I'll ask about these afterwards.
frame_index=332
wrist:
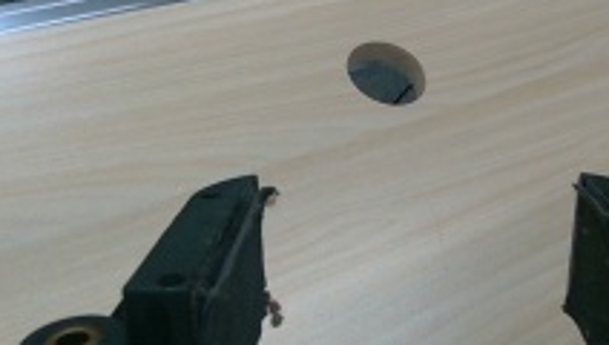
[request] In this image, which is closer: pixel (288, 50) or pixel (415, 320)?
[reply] pixel (415, 320)
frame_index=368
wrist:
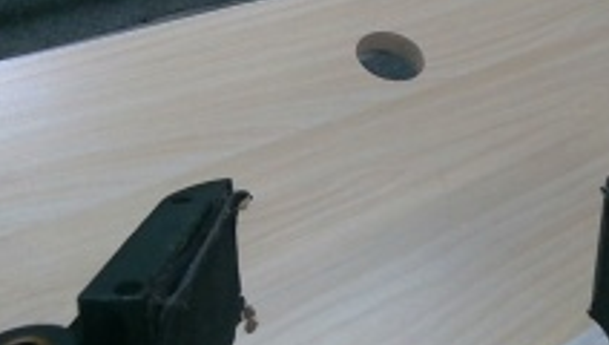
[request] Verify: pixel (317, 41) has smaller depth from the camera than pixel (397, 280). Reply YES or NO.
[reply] NO
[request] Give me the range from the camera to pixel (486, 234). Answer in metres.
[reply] 0.360
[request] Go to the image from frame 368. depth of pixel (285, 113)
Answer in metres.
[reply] 0.396
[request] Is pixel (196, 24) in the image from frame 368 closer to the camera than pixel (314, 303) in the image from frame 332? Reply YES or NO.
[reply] NO
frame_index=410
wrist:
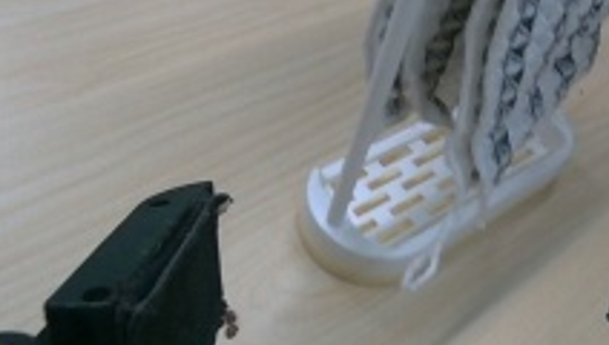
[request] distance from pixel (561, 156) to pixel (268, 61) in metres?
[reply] 0.177
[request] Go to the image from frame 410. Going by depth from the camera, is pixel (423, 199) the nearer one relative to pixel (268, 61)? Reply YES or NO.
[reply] YES
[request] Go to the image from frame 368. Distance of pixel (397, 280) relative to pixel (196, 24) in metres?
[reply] 0.225
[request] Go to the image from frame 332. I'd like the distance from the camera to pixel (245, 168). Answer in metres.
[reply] 0.319
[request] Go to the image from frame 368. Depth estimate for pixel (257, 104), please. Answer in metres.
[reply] 0.398
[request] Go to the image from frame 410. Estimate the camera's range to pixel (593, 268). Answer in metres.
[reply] 0.308
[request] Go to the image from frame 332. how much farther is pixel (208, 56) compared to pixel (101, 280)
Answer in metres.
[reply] 0.079
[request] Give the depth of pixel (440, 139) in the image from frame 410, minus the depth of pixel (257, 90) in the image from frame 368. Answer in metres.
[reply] -0.068
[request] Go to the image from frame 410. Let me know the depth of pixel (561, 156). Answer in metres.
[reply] 0.322
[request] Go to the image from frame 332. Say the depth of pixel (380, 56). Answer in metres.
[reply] 0.388
